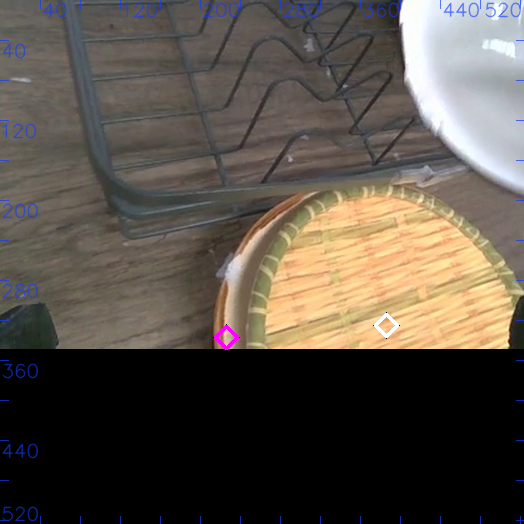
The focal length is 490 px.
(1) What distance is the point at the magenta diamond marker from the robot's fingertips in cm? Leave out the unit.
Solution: 14.7
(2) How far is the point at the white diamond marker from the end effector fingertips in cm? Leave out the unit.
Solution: 19.3
